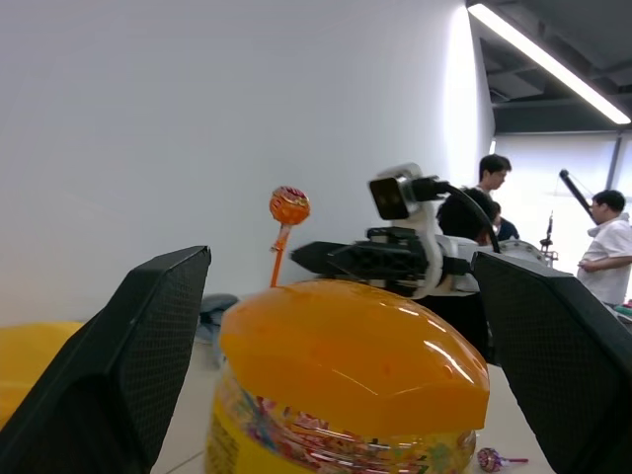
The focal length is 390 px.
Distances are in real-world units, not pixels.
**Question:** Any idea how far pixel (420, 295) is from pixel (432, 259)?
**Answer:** 33 millimetres

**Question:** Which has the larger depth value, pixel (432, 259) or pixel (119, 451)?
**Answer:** pixel (432, 259)

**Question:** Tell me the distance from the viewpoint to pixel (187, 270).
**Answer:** 84 millimetres

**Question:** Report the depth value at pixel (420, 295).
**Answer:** 327 millimetres

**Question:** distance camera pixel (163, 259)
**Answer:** 85 millimetres

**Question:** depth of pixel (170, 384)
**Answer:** 74 millimetres

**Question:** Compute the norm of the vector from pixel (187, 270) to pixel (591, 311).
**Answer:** 77 millimetres

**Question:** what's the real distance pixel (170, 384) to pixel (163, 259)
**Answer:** 26 millimetres

